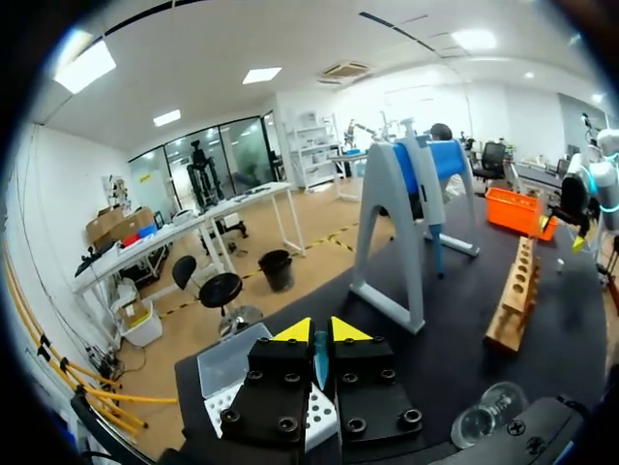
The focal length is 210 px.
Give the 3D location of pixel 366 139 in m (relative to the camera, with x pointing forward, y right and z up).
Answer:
(4.591, 1.158, 2.558)

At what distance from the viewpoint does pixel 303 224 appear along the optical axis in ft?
9.367

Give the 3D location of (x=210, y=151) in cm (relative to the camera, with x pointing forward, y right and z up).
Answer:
(456.3, -292.9, 243.8)

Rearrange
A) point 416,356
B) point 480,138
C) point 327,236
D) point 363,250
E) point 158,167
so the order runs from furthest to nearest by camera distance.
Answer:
1. point 158,167
2. point 480,138
3. point 327,236
4. point 363,250
5. point 416,356

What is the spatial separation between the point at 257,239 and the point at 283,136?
298.4 cm

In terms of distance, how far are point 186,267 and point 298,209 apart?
8.285 feet

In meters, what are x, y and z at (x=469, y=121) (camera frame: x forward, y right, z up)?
(3.323, 3.626, 2.927)

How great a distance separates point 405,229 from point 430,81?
5790mm

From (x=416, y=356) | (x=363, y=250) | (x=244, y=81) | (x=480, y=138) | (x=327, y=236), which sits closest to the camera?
(x=416, y=356)

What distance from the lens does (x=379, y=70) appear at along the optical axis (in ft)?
10.159

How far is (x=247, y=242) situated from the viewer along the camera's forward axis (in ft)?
8.885

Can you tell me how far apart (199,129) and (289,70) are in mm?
2988

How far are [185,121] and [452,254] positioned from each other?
18.853 ft

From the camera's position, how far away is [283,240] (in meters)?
2.544

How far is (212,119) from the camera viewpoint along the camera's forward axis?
4.232 m

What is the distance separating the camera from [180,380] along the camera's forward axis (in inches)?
9.55

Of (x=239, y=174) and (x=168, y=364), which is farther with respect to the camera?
(x=239, y=174)

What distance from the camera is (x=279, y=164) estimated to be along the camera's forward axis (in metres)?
5.622

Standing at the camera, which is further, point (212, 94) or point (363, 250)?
point (212, 94)

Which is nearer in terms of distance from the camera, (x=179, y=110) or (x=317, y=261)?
(x=317, y=261)

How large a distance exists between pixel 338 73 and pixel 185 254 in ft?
14.731

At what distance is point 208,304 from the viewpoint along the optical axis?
3.559ft

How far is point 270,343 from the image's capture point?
0.271 feet
